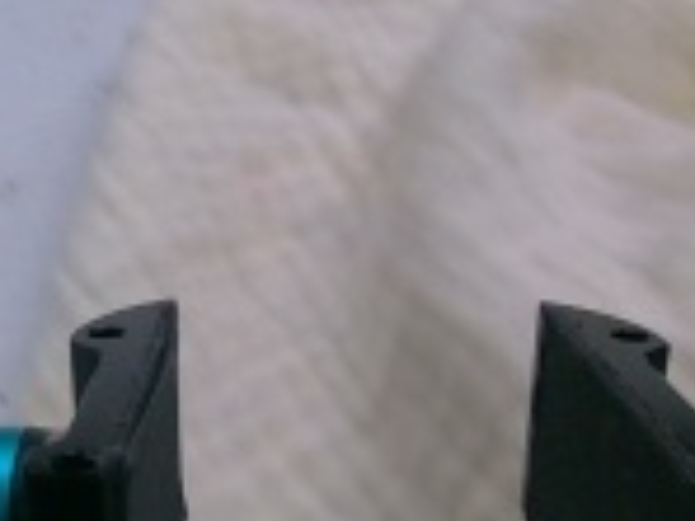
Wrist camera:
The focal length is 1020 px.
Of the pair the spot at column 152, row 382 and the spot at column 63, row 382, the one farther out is the spot at column 63, row 382.
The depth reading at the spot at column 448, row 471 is 15 cm.
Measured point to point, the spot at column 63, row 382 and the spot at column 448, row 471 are 6 cm apart.
